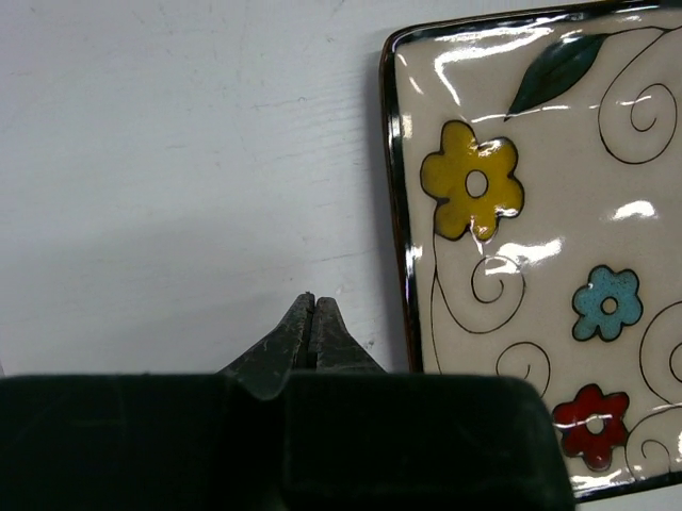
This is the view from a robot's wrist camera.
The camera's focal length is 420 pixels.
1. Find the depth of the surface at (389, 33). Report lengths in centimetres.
16.8cm
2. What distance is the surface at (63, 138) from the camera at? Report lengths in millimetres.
162mm
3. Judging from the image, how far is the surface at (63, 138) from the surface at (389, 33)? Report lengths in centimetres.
13.6cm
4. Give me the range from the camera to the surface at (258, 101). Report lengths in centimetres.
16.7cm
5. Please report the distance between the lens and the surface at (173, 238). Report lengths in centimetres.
17.2cm
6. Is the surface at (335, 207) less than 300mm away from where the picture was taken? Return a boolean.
true
